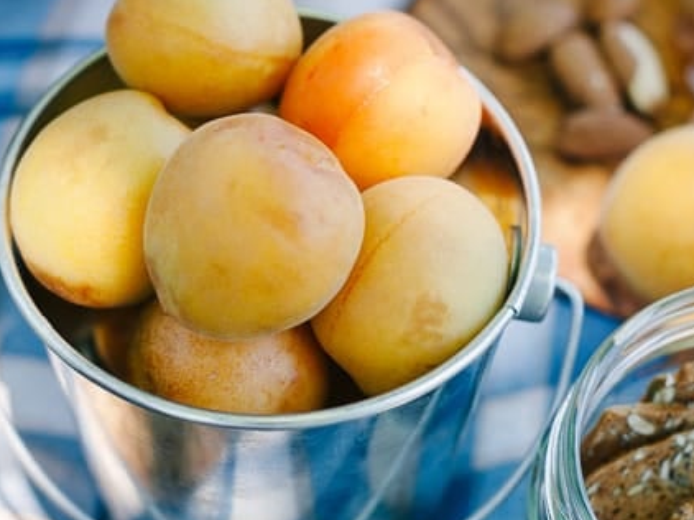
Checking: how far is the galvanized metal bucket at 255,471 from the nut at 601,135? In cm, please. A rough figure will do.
18 centimetres.
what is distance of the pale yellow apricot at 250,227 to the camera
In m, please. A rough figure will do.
0.43 metres.
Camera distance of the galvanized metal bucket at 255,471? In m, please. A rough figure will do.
0.46 metres.
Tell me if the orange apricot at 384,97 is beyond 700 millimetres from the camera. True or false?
False.
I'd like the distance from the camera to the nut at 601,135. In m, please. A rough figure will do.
0.58 metres.
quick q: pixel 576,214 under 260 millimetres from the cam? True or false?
False.
